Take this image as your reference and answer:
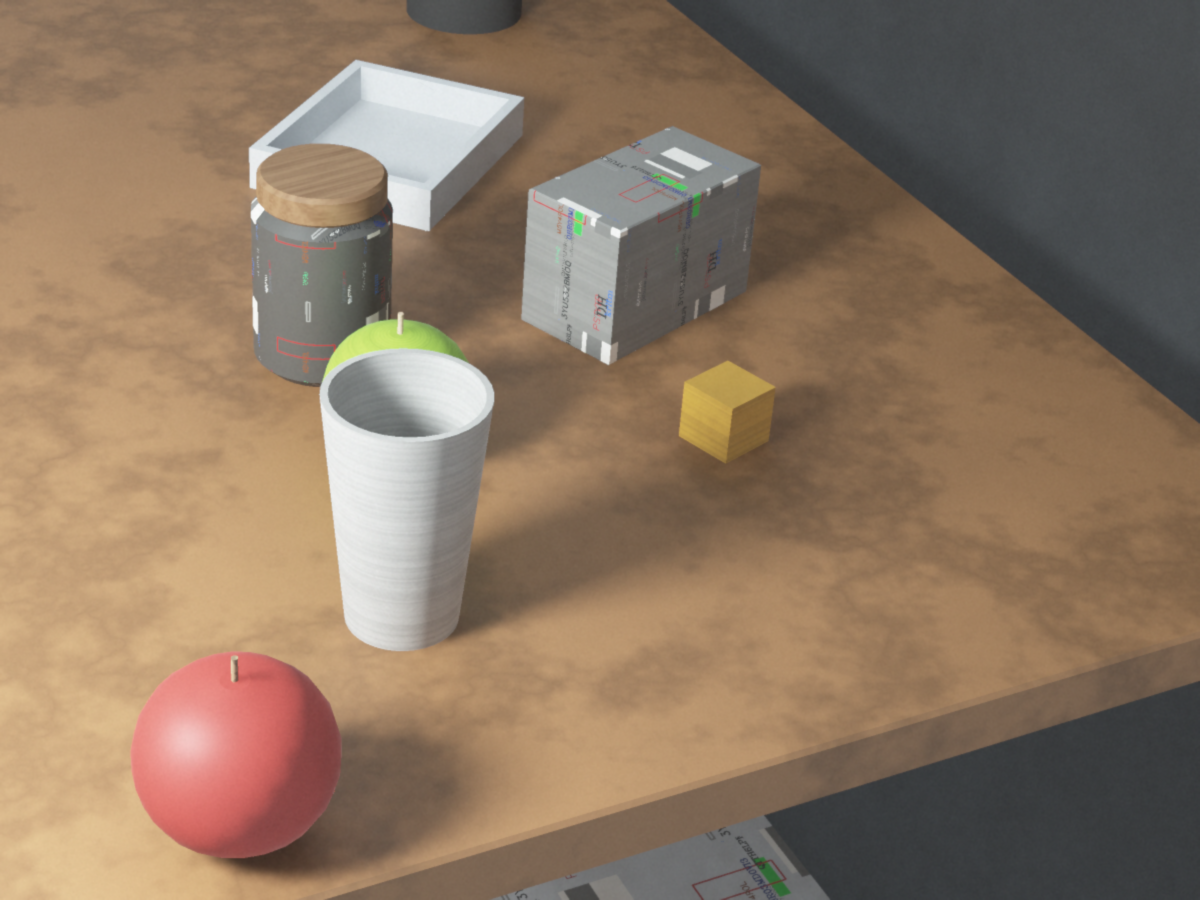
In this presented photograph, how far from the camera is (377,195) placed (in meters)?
1.032

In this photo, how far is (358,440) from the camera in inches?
33.39

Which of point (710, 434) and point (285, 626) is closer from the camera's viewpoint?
point (285, 626)

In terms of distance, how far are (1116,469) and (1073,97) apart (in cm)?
29.4

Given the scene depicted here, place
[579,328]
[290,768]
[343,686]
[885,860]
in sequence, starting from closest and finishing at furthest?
1. [290,768]
2. [343,686]
3. [579,328]
4. [885,860]

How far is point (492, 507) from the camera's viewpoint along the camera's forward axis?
1001 mm

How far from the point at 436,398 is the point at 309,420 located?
162 millimetres

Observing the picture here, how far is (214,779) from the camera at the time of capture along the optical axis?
0.765m

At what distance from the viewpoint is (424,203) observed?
3.956 ft

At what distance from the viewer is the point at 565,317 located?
111.7 cm

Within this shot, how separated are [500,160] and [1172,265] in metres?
0.385

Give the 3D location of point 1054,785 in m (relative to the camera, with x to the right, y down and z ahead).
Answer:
(0.291, 0.215, 1.423)

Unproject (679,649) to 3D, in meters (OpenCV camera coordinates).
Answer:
(0.033, 0.083, 0.925)

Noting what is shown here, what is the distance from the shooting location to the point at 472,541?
0.979 meters

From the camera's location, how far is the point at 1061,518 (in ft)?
3.364

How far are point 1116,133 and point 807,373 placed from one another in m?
0.261

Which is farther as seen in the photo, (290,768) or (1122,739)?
(1122,739)
